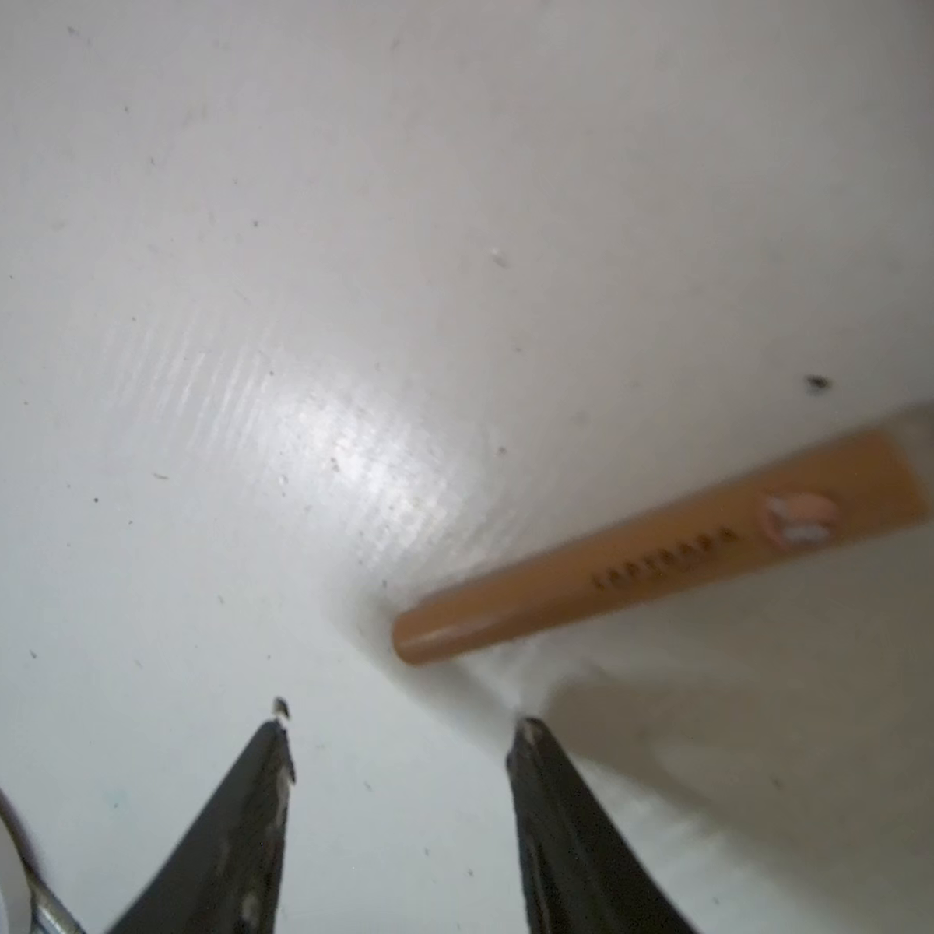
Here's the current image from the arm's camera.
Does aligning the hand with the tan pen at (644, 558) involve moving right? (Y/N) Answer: Y
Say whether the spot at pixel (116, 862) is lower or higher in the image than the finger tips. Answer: lower
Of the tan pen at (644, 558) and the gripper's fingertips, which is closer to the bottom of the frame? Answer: the gripper's fingertips
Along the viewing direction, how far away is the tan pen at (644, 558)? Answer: 3.2 in
